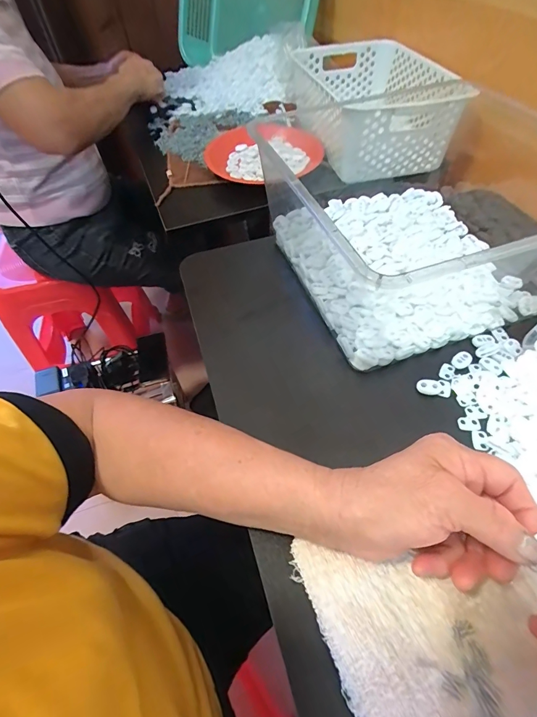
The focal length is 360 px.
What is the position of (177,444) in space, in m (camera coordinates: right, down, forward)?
(-0.069, 0.065, 0.273)

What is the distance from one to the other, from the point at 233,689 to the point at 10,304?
902 mm

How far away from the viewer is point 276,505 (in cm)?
23.4

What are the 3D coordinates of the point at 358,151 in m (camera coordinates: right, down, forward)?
(0.135, -0.312, 0.542)

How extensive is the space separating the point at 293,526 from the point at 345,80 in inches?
33.29

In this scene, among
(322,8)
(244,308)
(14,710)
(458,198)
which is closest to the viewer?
(14,710)

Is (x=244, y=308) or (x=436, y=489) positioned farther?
(x=244, y=308)

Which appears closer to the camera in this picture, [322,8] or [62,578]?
[62,578]

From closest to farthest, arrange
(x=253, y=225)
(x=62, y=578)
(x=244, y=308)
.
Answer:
(x=62, y=578), (x=244, y=308), (x=253, y=225)

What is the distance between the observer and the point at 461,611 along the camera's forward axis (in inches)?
9.21

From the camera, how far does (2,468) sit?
0.224m

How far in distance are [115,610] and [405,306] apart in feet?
1.241

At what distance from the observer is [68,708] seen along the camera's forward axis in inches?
7.34

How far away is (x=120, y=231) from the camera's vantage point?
89.1cm

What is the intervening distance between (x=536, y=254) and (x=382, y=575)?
1.313 ft

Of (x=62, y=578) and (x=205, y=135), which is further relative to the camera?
(x=205, y=135)

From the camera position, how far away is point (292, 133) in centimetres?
67.3

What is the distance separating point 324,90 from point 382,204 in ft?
1.363

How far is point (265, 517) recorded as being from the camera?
24.6 centimetres

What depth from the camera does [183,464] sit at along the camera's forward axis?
0.264 m

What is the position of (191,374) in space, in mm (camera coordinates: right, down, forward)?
(-290, 59, 1356)

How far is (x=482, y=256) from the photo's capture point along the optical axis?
0.248 m

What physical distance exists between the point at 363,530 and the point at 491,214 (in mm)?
496
